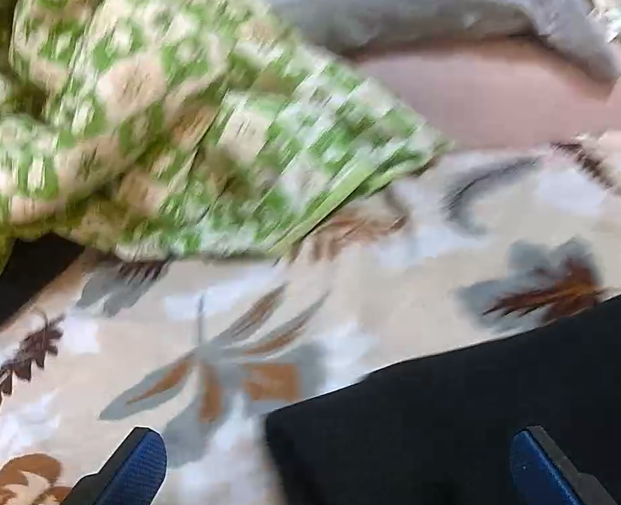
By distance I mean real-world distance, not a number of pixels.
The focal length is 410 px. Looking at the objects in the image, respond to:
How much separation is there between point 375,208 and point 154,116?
0.689 ft

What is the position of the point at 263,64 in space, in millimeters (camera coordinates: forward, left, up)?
(370, 48, 184)

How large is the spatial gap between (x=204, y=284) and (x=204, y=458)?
158mm

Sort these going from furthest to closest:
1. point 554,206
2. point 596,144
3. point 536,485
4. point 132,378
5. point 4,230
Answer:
1. point 596,144
2. point 554,206
3. point 4,230
4. point 132,378
5. point 536,485

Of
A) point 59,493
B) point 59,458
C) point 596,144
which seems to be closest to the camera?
point 59,493

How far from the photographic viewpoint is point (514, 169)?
44.1 centimetres

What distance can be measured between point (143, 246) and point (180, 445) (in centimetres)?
21.6

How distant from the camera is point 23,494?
16.0cm

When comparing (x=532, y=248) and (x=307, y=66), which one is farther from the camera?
(x=307, y=66)

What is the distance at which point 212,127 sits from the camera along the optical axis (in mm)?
351

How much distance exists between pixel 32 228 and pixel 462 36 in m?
0.55

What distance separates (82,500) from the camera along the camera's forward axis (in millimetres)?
67

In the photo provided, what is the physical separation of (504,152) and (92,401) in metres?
0.54

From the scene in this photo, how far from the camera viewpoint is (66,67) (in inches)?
11.84

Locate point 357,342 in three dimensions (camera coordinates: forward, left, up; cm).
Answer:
(21.4, -2.5, -4.8)

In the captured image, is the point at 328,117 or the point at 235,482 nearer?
the point at 235,482

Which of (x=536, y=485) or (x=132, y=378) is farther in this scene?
(x=132, y=378)

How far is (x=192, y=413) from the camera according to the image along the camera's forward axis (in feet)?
0.71

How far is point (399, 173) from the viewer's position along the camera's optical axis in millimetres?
413

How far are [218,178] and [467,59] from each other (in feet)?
1.23

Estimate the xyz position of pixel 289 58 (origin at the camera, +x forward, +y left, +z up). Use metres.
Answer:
(0.382, 0.024, 0.196)

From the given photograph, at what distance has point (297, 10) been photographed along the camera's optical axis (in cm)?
41.5

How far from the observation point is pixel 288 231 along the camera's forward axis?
335 mm
